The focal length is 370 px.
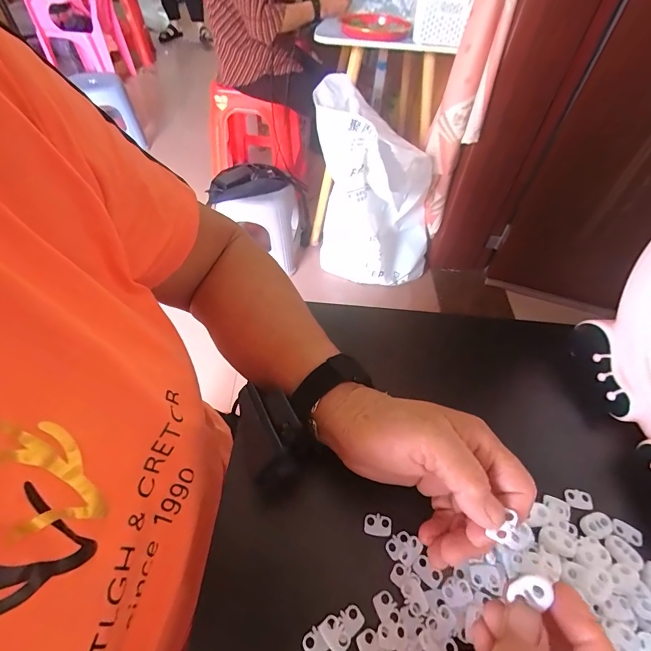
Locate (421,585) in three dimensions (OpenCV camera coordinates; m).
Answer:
(0.062, 0.167, 0.238)

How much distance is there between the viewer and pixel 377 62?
1895mm

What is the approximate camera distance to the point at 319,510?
0.58 m

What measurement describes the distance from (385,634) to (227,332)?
0.24m

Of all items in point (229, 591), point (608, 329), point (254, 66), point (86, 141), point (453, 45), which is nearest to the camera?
point (86, 141)

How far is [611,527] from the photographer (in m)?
0.26

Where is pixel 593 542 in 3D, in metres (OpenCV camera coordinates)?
(0.183, 0.149, 0.252)

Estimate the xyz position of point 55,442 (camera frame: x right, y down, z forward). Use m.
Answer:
(-0.128, 0.056, 0.176)

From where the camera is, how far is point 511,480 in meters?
0.20

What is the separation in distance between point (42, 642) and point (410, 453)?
181 millimetres

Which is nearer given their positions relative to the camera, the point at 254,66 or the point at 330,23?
the point at 330,23

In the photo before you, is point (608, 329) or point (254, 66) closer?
point (608, 329)

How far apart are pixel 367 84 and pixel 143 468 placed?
2.40m

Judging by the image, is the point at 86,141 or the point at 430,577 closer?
the point at 86,141

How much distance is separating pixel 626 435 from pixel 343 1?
1464mm

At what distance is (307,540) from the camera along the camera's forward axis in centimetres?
55.5

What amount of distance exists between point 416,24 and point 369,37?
15.8 centimetres

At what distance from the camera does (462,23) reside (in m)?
1.00

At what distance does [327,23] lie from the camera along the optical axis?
110.3cm

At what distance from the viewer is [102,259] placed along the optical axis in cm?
21.9

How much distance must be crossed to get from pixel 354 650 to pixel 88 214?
11.45 inches

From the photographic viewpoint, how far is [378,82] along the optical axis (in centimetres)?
196.7

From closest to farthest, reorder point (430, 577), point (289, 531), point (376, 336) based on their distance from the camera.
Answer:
point (430, 577) < point (376, 336) < point (289, 531)
